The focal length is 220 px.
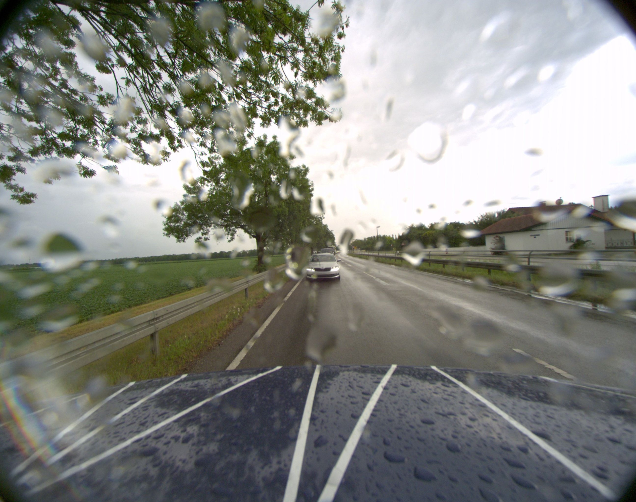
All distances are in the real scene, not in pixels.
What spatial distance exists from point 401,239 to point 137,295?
53053mm

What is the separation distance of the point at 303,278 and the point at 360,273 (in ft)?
14.0

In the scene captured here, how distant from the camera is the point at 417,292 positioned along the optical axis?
837 centimetres

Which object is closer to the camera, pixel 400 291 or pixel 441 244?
pixel 400 291

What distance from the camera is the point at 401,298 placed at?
7.37 metres

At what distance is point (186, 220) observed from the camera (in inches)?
675

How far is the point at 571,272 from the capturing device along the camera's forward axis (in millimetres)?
7031

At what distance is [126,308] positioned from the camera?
40.8 ft

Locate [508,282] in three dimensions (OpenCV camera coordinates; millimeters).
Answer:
(7563, 1164, 8946)

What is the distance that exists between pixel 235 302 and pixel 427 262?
13415mm

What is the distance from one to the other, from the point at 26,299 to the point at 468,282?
30785 millimetres

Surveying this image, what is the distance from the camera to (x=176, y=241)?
1779cm

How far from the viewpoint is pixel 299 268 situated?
1989 centimetres

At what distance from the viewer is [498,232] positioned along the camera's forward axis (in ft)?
88.8

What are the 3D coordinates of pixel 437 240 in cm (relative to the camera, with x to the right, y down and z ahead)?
(1964, -214, 3711)

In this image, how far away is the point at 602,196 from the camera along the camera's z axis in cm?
3351

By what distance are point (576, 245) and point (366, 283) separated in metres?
26.9

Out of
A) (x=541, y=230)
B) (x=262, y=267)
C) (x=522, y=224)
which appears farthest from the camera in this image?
(x=522, y=224)

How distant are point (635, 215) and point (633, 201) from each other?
57221 mm

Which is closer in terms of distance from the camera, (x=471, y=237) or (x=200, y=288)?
(x=200, y=288)

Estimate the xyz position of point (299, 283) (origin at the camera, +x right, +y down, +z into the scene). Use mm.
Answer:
(-1008, 1539, 11263)

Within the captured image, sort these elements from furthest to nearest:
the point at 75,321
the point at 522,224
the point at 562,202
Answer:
the point at 562,202
the point at 522,224
the point at 75,321

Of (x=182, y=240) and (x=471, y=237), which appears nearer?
(x=182, y=240)
